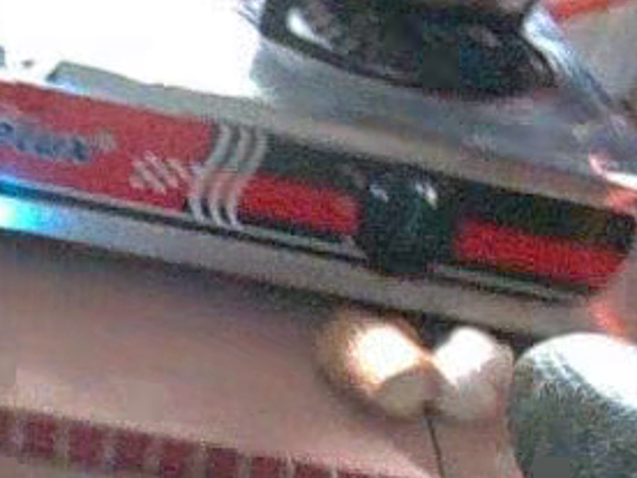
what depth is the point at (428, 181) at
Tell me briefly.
Looks like 45.2 cm.

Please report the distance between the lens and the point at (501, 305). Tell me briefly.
47.7 cm, roughly.

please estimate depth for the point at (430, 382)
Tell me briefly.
About 42.5 cm from the camera.

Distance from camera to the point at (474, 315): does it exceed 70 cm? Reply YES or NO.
NO

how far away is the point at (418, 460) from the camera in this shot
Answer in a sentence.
It's roughly 41.0 cm from the lens.

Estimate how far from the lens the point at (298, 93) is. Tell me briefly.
Depth: 46.6 cm.

